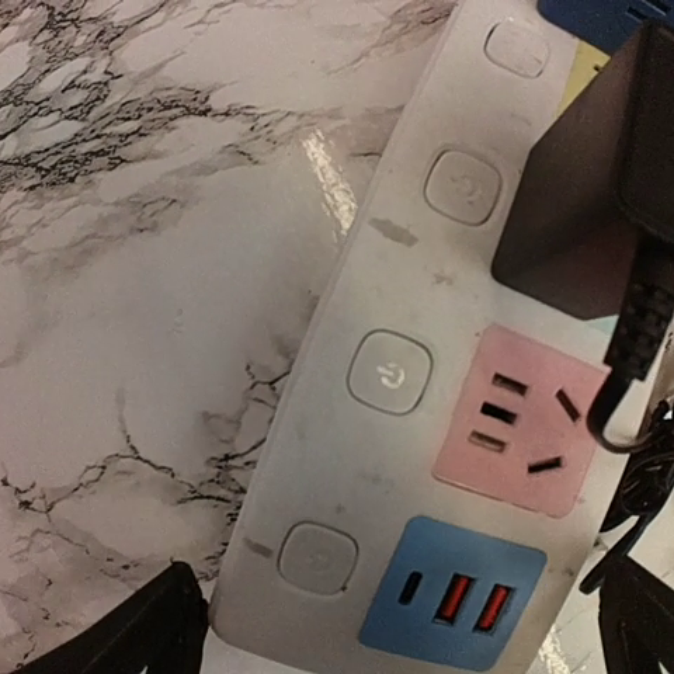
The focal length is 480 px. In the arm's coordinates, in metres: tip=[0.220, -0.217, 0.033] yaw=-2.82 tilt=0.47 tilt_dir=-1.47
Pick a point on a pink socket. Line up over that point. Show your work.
Pink socket: pixel (523, 421)
Spot straight below the gripper: (400, 593)
Error right in the image ≈ 0.026 m
Error up in the image ≈ 0.037 m
Image right, in the arm's axes = (cos(yaw), sin(yaw)) = (cos(-2.82), sin(-2.82)) = (-0.949, -0.316)
Image up, in the arm's axes = (-sin(yaw), cos(yaw)) = (0.316, -0.949)
Move = error right × image right + error up × image up = 0.026 × (-0.949, -0.316) + 0.037 × (0.316, -0.949) = (-0.013, -0.043) m
Goal = tip + move = (0.220, -0.217) + (-0.013, -0.043) = (0.207, -0.260) m
Distance to move = √((-0.013)² + (-0.043)²) = 0.045 m
Already lined up (within 0.02 m)? 0.045 ≥ 0.02, so no
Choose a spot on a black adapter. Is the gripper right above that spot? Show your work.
Black adapter: pixel (633, 176)
Spot straight below the gripper: (400, 593)
Error right in the image ≈ 0.024 m
Error up in the image ≈ 0.071 m
Image right, in the arm's axes = (cos(yaw), sin(yaw)) = (cos(-2.82), sin(-2.82)) = (-0.949, -0.316)
Image up, in the arm's axes = (-sin(yaw), cos(yaw)) = (0.316, -0.949)
Move = error right × image right + error up × image up = 0.024 × (-0.949, -0.316) + 0.071 × (0.316, -0.949) = (0.000, -0.075) m
Goal = tip + move = (0.220, -0.217) + (0.000, -0.075) = (0.220, -0.292) m
Distance to move = √(0.000² + (-0.075)²) = 0.075 m
Lined up (within 0.02 m)? 0.075 ≥ 0.02, so no
